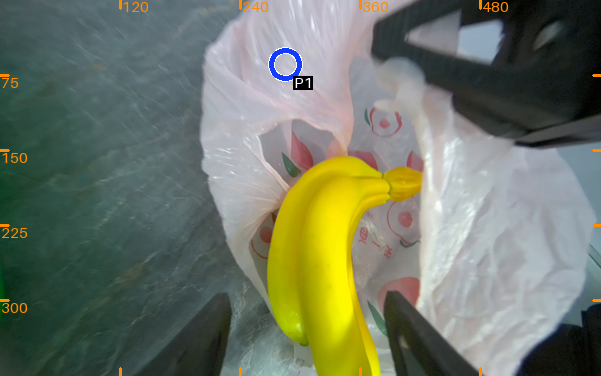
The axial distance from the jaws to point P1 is sixty-nine millimetres.
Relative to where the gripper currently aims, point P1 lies ten millimetres to the left and ninety-one millimetres up.
